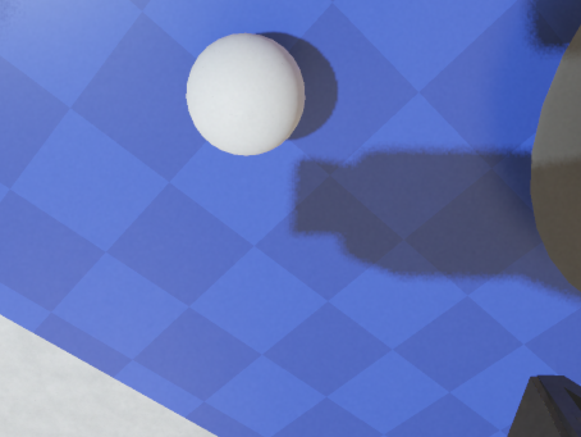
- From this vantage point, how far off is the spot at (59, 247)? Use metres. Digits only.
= 0.243
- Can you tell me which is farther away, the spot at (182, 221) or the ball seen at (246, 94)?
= spot at (182, 221)
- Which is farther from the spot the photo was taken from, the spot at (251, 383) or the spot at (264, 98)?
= spot at (251, 383)
